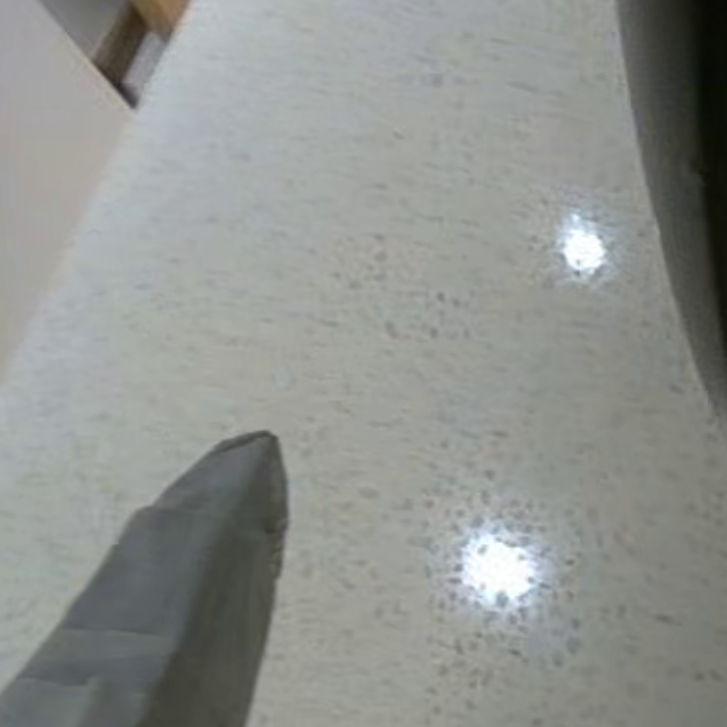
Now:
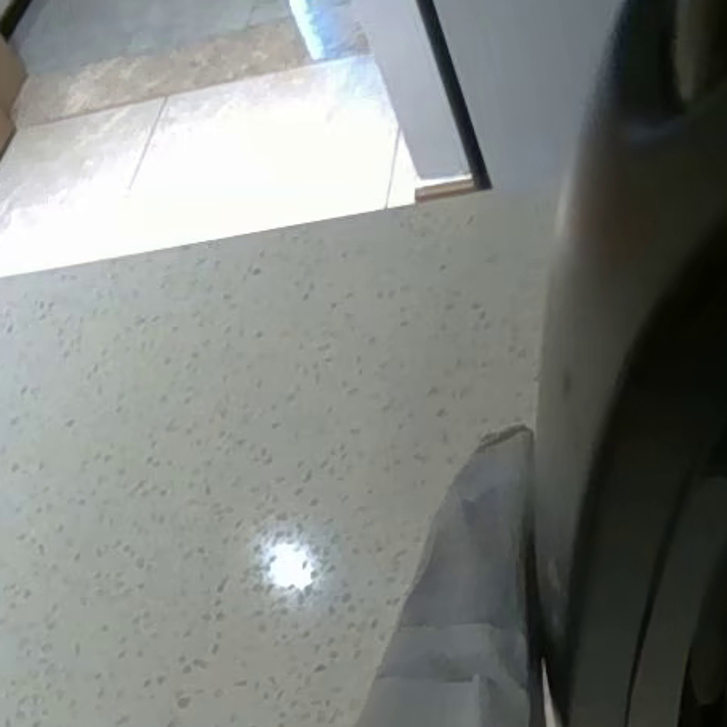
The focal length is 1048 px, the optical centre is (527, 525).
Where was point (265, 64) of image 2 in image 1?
out of view
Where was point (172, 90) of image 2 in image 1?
out of view
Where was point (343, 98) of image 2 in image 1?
out of view
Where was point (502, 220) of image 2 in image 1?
out of view
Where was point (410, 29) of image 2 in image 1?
out of view
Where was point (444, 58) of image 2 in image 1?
out of view
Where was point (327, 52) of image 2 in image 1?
out of view
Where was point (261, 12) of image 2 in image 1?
out of view
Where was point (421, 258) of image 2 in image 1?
out of view
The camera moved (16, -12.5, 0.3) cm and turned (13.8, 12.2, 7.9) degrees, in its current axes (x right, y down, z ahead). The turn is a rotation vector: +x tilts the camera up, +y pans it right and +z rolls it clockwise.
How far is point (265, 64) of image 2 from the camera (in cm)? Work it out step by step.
Match in image 1: out of view, so can't triangulate
Depth ≈ 271.6 cm
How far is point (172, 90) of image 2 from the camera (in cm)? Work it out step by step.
Match in image 1: out of view, so can't triangulate
Depth ≈ 276.9 cm
